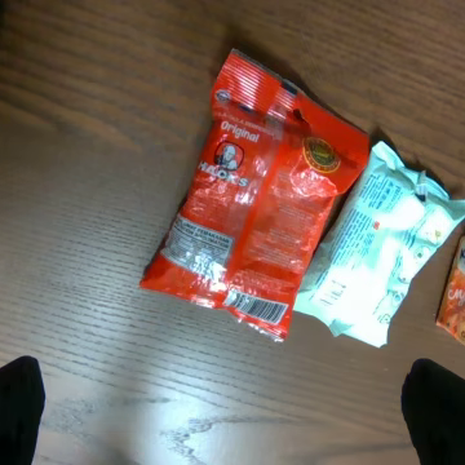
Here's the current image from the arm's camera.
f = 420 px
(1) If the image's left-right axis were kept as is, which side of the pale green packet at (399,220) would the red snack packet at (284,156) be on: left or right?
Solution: left
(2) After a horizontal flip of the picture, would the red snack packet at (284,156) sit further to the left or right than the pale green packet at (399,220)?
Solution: right
